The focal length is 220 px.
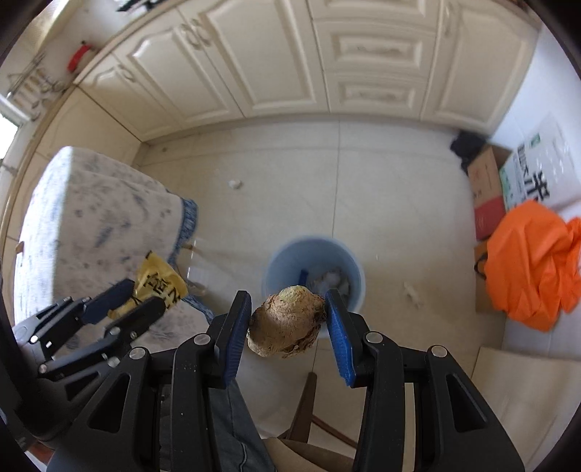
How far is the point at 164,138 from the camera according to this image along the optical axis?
1.131 m

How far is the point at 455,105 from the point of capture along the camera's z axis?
55.9 cm

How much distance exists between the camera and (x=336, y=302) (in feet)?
0.328

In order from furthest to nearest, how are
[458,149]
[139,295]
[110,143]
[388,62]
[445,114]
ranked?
[110,143], [458,149], [445,114], [388,62], [139,295]

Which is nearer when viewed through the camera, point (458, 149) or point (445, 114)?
point (445, 114)

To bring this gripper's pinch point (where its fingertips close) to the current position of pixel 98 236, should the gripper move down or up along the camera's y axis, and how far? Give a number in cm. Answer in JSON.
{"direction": "up", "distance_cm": 3.8}

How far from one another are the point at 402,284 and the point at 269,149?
0.763 metres

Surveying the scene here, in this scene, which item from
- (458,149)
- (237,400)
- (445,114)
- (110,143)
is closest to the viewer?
(237,400)

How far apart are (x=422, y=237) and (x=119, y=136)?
159.4cm

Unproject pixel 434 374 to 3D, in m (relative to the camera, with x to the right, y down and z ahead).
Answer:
(0.049, 0.045, 0.051)

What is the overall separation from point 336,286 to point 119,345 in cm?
61.9

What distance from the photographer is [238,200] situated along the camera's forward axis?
2.928ft

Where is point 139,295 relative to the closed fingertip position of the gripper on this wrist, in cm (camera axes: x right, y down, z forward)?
(-11.5, 0.9, 1.6)

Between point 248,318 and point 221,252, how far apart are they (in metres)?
0.772

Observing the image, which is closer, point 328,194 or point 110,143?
point 328,194

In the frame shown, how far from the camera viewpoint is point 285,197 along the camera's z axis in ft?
2.763

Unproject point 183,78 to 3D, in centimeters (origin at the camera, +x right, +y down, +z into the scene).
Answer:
(-41.9, -65.9, 67.8)

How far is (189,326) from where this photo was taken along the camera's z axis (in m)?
0.308

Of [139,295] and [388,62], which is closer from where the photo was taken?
[139,295]

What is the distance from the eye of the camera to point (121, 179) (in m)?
0.263

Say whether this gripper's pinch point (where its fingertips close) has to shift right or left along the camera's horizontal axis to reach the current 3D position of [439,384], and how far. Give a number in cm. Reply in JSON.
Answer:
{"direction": "right", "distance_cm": 4.8}

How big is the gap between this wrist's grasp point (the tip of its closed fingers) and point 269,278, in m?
0.405

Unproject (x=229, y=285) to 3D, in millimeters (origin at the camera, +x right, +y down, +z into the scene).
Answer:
(-204, 176, 793)

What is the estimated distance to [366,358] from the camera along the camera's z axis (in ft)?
0.222

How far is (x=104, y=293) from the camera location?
12.2 centimetres

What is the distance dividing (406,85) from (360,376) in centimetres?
88.0

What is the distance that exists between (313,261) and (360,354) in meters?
0.601
